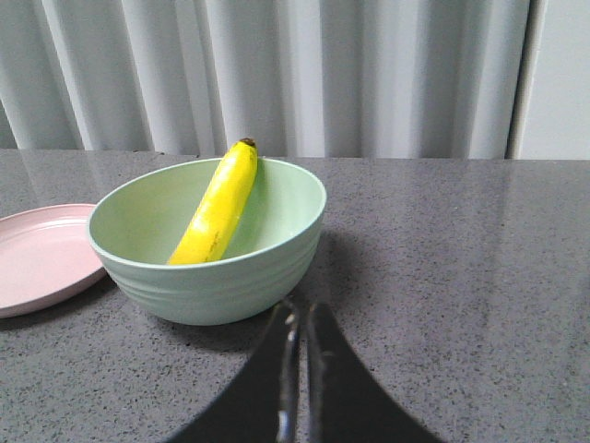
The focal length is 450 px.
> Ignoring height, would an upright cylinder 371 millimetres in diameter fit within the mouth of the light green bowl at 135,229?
no
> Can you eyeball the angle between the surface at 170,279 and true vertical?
approx. 11 degrees
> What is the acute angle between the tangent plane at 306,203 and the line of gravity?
approx. 16 degrees
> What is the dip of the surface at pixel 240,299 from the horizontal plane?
approx. 70 degrees
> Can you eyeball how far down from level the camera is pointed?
approx. 29 degrees
